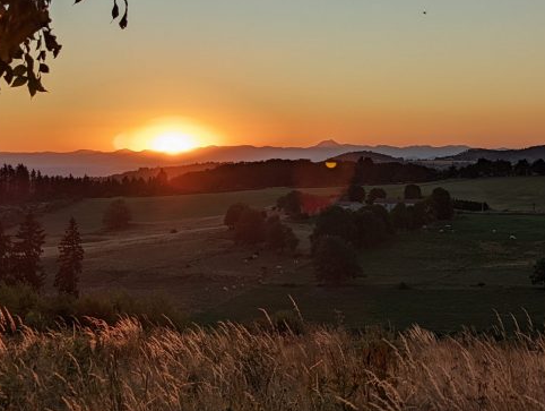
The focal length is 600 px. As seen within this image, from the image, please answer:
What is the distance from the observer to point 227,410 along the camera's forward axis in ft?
13.9

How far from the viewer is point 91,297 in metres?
18.1

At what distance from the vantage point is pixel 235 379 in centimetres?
545

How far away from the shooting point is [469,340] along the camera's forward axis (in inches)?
318

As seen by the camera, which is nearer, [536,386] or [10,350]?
[536,386]

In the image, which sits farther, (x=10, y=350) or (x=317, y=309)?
(x=317, y=309)

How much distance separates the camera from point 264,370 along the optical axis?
5.90 metres

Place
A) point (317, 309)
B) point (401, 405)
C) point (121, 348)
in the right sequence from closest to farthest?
point (401, 405)
point (121, 348)
point (317, 309)

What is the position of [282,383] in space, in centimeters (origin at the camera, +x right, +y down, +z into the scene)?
(8, 162, 557)

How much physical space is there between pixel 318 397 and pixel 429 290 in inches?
2584

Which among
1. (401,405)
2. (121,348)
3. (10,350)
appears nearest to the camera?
(401,405)

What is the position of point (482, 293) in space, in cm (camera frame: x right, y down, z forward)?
(2231, 934, 6516)

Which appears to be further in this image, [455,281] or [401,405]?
[455,281]

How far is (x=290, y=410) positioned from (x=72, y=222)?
206 ft

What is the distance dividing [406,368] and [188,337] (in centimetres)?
297

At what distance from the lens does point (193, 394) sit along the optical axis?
5258 millimetres

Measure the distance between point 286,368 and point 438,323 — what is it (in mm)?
49692

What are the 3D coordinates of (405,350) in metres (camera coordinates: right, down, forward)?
(1.51, 1.65, 6.99)

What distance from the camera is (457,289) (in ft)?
222

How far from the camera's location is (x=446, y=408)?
188 inches

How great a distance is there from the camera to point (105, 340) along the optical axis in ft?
26.2

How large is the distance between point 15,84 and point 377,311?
59083 millimetres

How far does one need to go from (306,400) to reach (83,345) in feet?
10.7
